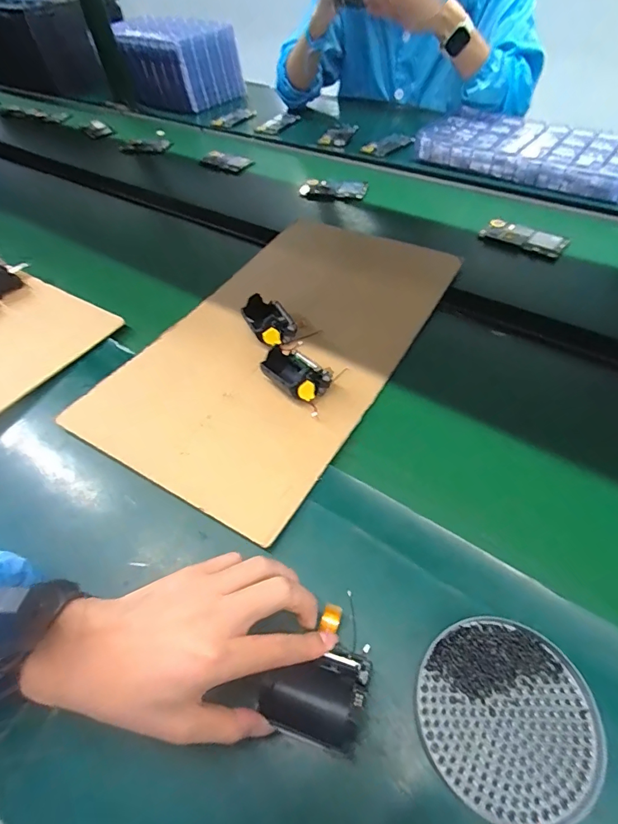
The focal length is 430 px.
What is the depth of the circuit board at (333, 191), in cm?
82.2
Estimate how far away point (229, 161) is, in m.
0.94
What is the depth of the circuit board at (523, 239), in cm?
67.1
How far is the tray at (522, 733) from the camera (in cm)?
29.1
